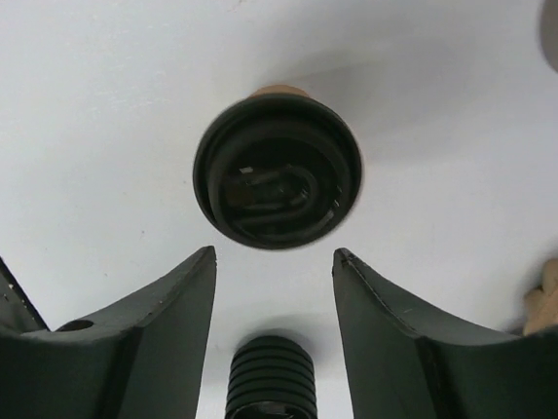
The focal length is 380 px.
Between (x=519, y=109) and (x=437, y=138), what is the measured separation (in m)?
0.063

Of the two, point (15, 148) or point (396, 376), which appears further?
point (15, 148)

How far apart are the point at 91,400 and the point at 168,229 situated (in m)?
0.285

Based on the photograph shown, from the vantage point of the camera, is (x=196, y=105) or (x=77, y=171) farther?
(x=77, y=171)

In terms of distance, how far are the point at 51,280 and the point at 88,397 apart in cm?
35.8

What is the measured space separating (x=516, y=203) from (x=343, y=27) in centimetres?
21.7

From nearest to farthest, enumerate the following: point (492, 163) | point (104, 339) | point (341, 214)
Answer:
point (104, 339)
point (341, 214)
point (492, 163)

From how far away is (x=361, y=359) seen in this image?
0.099 m

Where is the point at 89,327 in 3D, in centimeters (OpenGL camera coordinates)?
(-3.6, -2.2, -7.1)

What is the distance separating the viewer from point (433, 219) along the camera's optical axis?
1.114 ft

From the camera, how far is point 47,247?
13.33 inches

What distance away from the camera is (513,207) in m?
0.335

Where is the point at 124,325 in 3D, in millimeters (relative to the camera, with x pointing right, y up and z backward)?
(-30, -22, -73)

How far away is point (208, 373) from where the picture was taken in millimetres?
438

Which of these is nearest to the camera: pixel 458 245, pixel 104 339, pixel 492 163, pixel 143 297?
pixel 104 339

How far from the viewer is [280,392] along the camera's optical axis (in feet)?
1.138

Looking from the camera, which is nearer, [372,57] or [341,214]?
[341,214]

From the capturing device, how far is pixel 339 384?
18.11 inches

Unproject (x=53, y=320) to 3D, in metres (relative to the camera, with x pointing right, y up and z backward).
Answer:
(-0.232, -0.113, -0.386)

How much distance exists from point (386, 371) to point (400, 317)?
11mm

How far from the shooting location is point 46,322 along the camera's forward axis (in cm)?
38.6

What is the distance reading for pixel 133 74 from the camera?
0.264 metres

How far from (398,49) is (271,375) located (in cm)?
29.9
